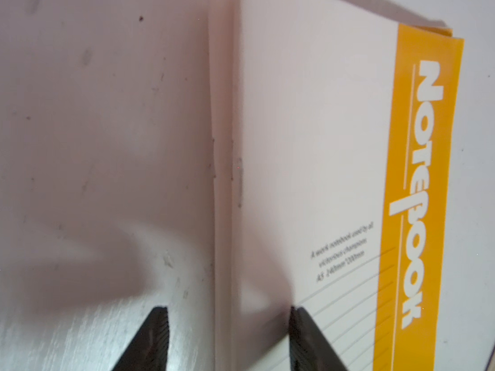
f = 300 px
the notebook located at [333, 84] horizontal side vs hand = right
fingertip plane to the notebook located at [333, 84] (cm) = 4.4
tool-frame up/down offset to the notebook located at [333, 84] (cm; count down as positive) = -6.1
